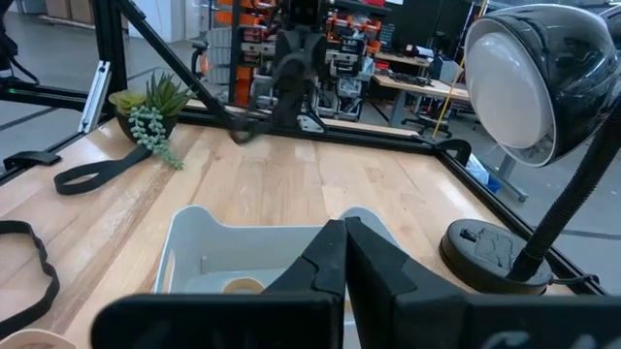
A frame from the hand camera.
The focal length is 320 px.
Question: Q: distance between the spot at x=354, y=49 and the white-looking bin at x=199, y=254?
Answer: 212.2 centimeters.

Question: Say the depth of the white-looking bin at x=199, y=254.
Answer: 30.1 centimeters.

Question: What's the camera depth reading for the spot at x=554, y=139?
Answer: 21.6 centimeters.

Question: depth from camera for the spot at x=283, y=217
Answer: 43.3 centimeters.

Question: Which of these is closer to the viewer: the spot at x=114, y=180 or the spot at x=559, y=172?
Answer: The spot at x=114, y=180.

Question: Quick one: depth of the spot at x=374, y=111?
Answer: 347.9 centimeters.

